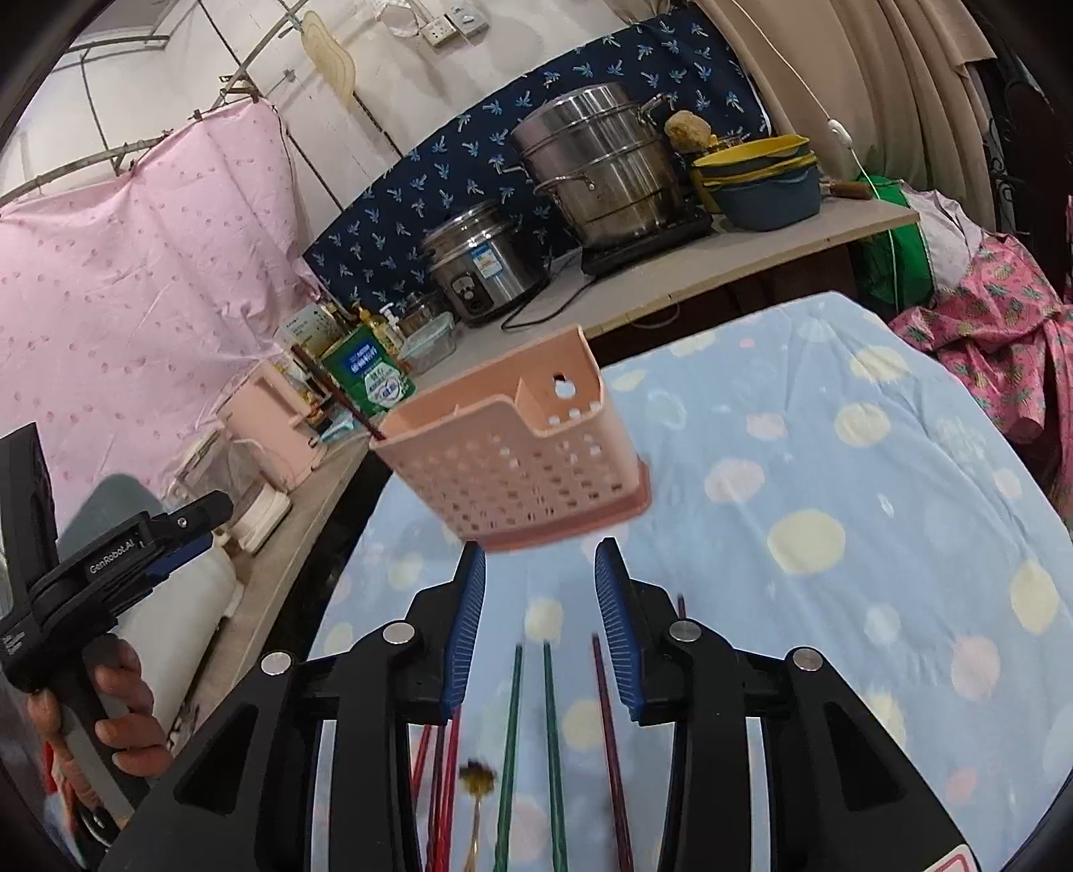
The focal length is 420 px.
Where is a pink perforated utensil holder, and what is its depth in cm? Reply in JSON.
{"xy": [520, 452], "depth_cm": 29.7}
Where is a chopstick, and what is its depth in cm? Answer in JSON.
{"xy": [620, 797], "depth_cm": 16.7}
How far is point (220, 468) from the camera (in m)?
0.717
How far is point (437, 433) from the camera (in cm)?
29.0
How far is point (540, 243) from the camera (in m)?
1.108
